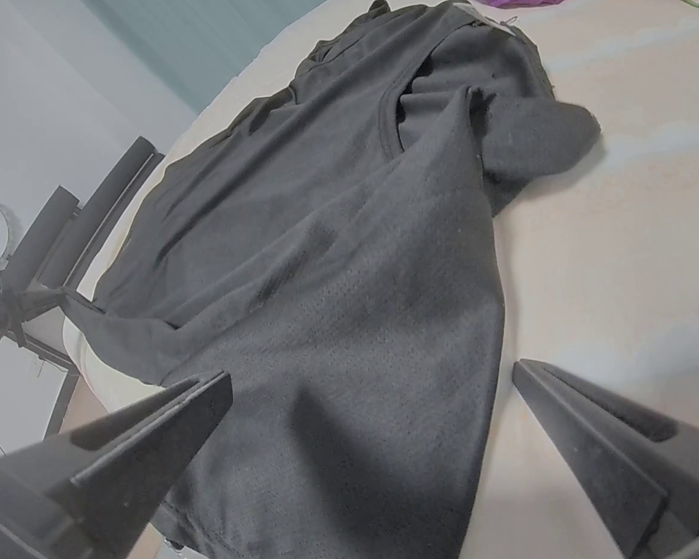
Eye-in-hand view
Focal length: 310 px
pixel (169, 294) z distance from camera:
23 centimeters
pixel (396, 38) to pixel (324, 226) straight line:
19 centimeters
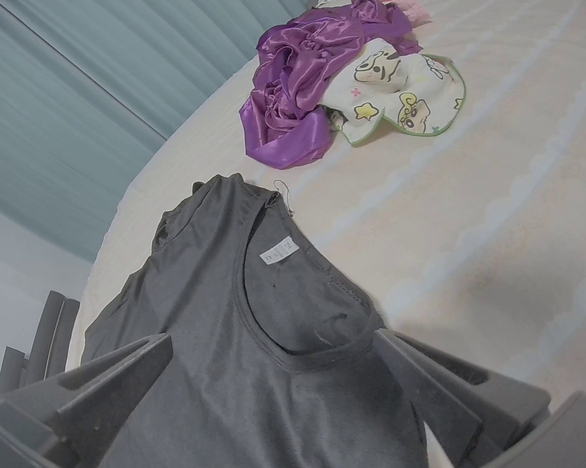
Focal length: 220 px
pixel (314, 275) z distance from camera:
16 centimeters
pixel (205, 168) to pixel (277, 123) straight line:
24 centimeters
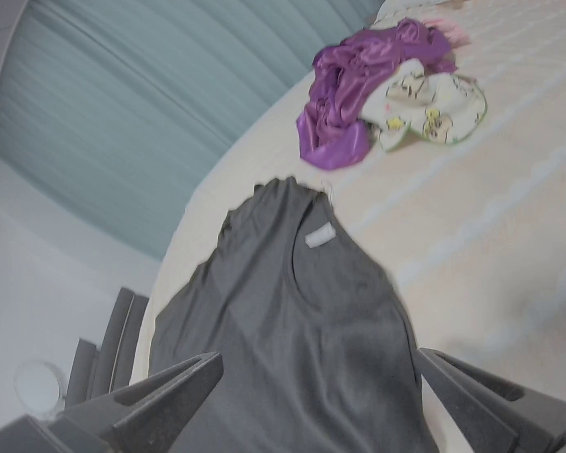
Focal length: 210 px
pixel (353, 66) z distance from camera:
30 centimeters
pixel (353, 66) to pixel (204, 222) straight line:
61 centimeters
